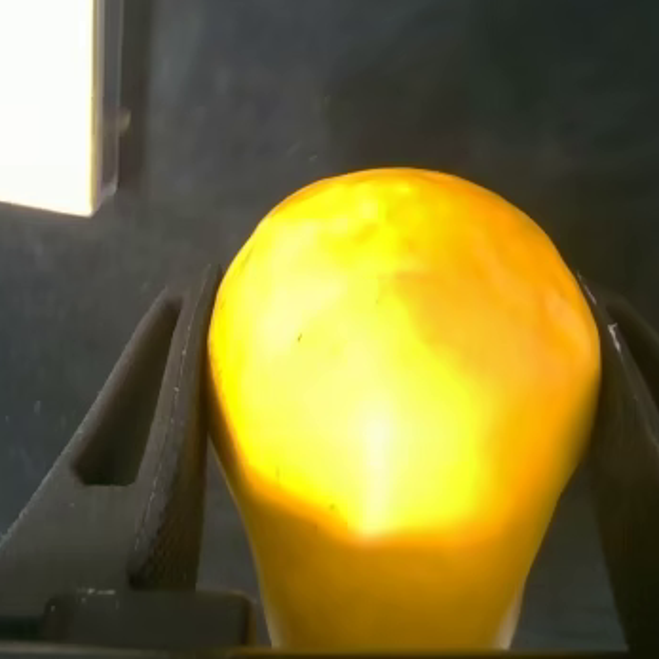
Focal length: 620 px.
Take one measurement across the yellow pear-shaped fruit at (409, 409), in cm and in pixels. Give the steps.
Real span ≈ 6.2 cm
Endpoints: (215, 409), (593, 409)
Apparent span = 593 - 215 = 378 px
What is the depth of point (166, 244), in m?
0.169
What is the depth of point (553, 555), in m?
0.230
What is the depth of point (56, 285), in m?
0.176
